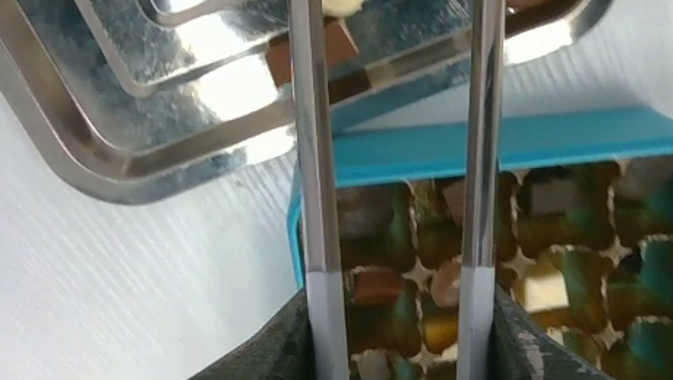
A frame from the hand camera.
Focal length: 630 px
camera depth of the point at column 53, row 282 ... 314 mm
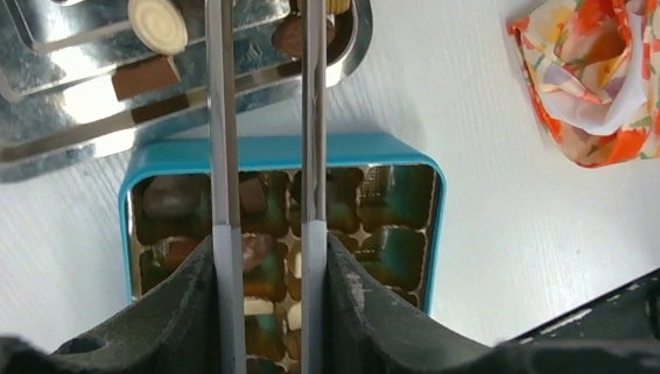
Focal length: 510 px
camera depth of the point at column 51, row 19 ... 261 mm
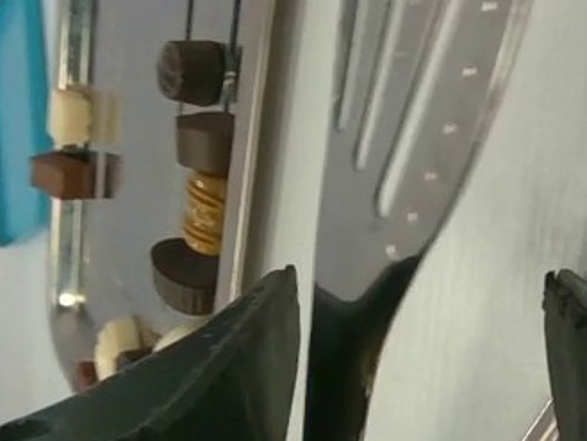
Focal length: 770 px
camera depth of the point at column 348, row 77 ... 211 mm
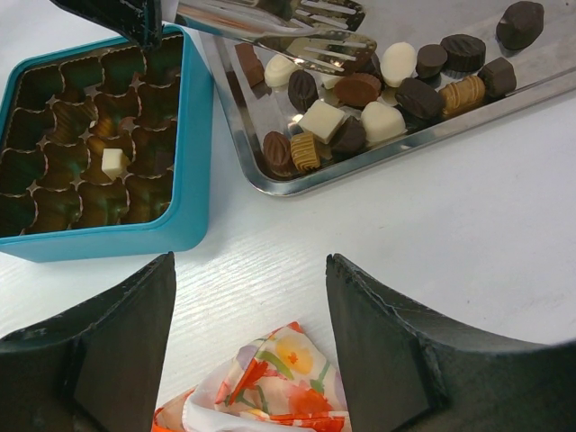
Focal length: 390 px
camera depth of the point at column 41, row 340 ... 65 mm
